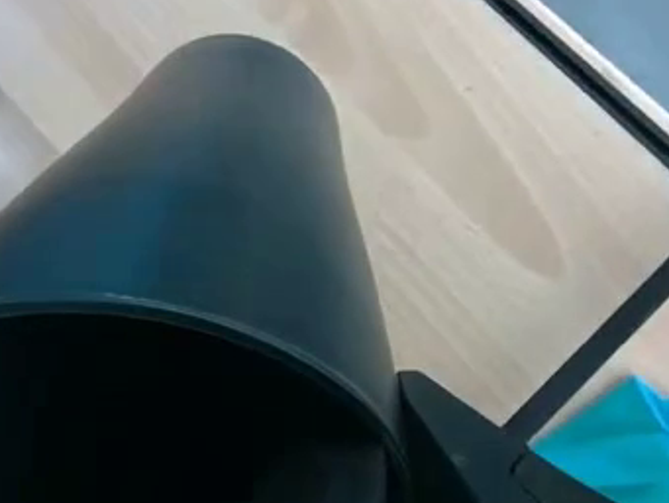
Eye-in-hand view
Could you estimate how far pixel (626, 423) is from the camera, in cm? Approximately 39.0 cm.
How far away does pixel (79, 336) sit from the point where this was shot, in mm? Somewhere near 136 mm.
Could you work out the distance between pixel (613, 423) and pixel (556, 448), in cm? Looks like 4.0 cm.
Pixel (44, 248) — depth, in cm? The depth is 8.2 cm.
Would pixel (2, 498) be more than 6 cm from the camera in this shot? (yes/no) yes
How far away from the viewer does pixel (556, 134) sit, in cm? The depth is 29.9 cm.
